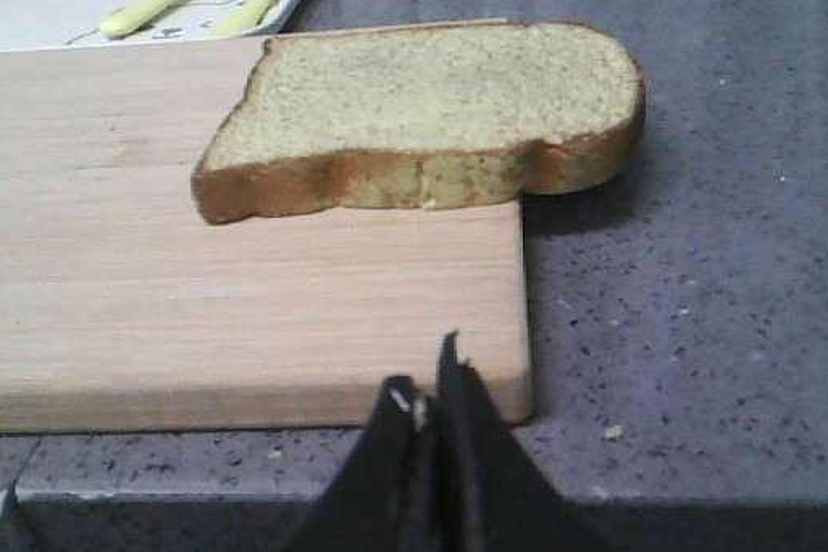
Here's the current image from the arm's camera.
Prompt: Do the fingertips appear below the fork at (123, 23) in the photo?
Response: Yes.

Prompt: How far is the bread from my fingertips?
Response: 16.4 centimeters.

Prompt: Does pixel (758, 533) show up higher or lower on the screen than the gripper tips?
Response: Lower.

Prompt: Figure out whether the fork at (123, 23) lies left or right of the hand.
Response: Left.

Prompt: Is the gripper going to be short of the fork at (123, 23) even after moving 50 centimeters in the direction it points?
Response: No.

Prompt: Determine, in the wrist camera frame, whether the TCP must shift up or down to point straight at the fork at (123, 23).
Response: Up.

